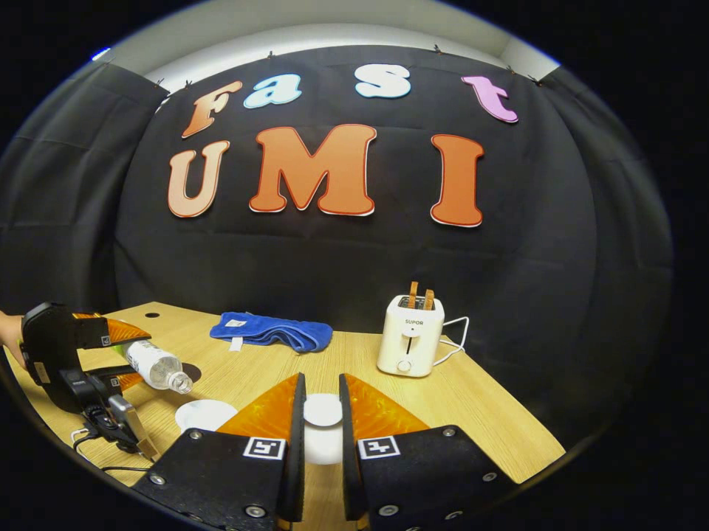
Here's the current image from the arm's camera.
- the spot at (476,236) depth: 56.7 centimetres
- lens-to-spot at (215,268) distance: 67.3 centimetres
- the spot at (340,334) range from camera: 67.9 centimetres
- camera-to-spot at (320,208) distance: 61.9 centimetres
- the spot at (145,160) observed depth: 63.9 centimetres
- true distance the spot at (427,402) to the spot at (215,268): 73.1 centimetres
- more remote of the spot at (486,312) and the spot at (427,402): The spot at (486,312)
